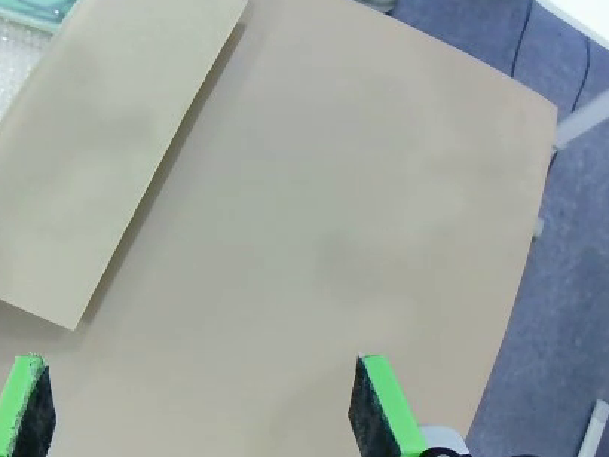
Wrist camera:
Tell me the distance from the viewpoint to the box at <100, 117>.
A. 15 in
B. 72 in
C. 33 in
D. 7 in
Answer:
A
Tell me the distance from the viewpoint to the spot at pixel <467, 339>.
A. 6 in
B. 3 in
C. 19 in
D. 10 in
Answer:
C
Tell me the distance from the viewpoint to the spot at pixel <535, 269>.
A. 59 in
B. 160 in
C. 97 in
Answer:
A
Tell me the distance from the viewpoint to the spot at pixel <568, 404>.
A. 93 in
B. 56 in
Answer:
B
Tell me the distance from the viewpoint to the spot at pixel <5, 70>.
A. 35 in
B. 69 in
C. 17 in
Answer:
C
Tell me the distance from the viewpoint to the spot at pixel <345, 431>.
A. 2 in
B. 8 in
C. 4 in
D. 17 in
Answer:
D
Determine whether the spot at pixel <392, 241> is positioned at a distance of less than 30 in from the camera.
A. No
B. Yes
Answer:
B
